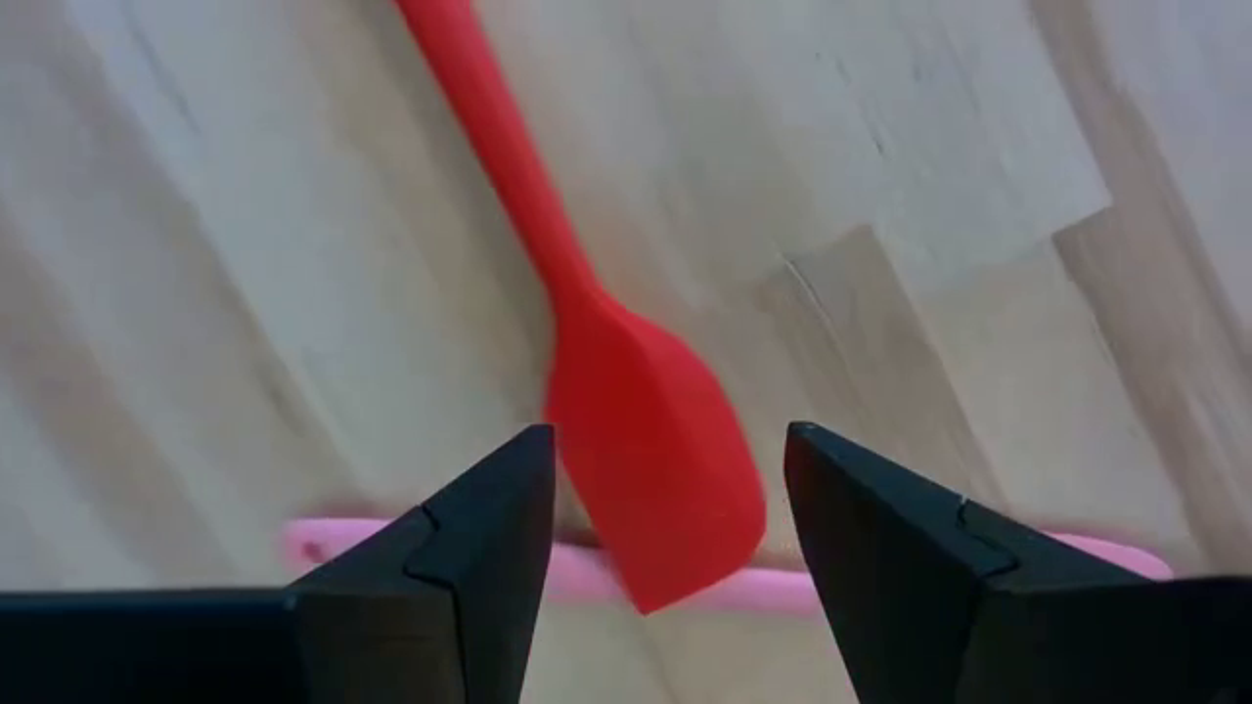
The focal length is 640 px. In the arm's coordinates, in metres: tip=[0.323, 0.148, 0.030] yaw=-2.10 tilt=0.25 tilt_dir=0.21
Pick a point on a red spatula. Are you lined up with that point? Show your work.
Red spatula: at (636, 440)
Where the gripper would land: (696, 411)
Gap right in the picture ≈ -0.013 m
Gap up in the picture ≈ -0.008 m
Picture right, in the arm's axes = (cos(yaw), sin(yaw)) = (cos(-2.10), sin(-2.10)) = (-0.505, -0.863)
Picture up, in the arm's axes = (-sin(yaw), cos(yaw)) = (0.863, -0.505)
Move = gap right * picture right + gap up * picture up = -0.013 * (-0.505, -0.863) + (-0.008) * (0.863, -0.505) = (0.000, 0.015) m
New position = tip + move = (0.323, 0.148) + (0.000, 0.015) = (0.323, 0.163) m
Distance to move = sqrt(0.000^2 + 0.015^2) = 0.015 m
Lined up (within 0.02 m)? 0.015 < 0.02, so yes
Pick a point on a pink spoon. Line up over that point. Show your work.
Pink spoon: at (568, 568)
Where the gripper would land: (696, 411)
Gap right in the picture ≈ -0.030 m
Gap up in the picture ≈ -0.040 m
Picture right, in the arm's axes = (cos(yaw), sin(yaw)) = (cos(-2.10), sin(-2.10)) = (-0.505, -0.863)
Picture up, in the arm's axes = (-sin(yaw), cos(yaw)) = (0.863, -0.505)
Move = gap right * picture right + gap up * picture up = -0.030 * (-0.505, -0.863) + (-0.040) * (0.863, -0.505) = (-0.019, 0.046) m
New position = tip + move = (0.323, 0.148) + (-0.019, 0.046) = (0.304, 0.194) m
Distance to move = sqrt((-0.019)^2 + 0.046^2) = 0.050 m
Already lined up (within 0.02 m)? 0.050 >= 0.02, so no
